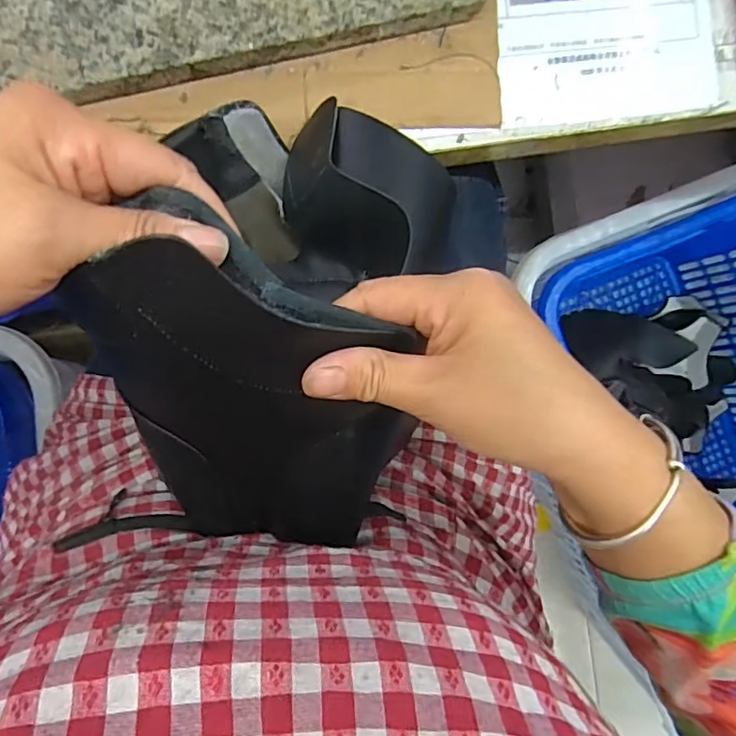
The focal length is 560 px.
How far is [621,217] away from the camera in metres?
0.737

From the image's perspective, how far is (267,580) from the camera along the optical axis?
0.216 m

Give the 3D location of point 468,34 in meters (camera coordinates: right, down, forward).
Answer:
(0.064, -0.212, 0.359)

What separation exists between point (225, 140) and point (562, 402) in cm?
23.3

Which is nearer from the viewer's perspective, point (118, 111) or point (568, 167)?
point (118, 111)

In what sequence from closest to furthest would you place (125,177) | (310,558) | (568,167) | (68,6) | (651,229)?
(125,177) < (310,558) < (68,6) < (651,229) < (568,167)

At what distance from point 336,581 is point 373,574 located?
0.017 m

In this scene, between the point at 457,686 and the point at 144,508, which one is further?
the point at 144,508

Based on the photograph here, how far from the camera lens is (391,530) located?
0.312 m

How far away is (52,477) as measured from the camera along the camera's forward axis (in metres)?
0.403

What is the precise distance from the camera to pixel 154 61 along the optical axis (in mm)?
318

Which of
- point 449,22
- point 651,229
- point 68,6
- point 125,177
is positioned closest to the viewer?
point 125,177

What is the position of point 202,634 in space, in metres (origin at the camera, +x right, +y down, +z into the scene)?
(-0.053, 0.086, 0.182)

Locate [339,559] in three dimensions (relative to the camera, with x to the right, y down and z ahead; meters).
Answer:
(-0.012, 0.080, 0.236)

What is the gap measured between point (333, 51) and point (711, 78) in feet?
0.829

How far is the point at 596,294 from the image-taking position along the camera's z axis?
1144mm

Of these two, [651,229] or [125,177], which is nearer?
[125,177]

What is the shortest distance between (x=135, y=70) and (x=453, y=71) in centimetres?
19.1

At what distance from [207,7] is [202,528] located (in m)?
0.294

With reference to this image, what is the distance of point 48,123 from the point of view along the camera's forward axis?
178 mm

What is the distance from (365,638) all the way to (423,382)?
0.096 m

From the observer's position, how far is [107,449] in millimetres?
397

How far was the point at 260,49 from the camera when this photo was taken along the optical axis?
32.7 centimetres
